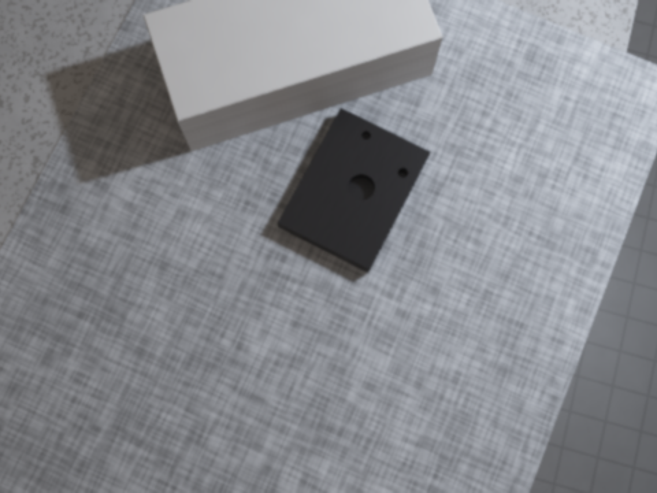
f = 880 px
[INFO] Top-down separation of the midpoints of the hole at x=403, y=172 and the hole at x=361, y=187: 0.034 m
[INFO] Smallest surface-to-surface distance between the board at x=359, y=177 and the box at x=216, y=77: 0.007 m
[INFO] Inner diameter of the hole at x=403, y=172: 0.008 m
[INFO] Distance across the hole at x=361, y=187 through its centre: 0.021 m
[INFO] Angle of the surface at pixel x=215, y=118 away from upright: 0 degrees
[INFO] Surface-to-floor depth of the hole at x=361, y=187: 0.009 m
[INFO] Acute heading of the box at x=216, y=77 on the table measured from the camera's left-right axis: 19 degrees
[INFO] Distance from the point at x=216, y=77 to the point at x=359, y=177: 0.132 m
